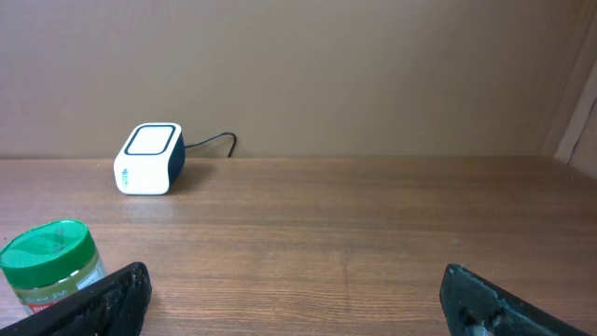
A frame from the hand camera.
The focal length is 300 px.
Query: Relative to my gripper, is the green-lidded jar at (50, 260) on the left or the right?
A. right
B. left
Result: B. left
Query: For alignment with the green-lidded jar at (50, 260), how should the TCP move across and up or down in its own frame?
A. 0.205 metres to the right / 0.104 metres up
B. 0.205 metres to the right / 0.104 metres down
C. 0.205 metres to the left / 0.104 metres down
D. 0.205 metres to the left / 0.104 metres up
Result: C. 0.205 metres to the left / 0.104 metres down
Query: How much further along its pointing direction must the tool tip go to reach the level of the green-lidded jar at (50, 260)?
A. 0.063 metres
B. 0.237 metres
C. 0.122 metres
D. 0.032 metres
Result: C. 0.122 metres
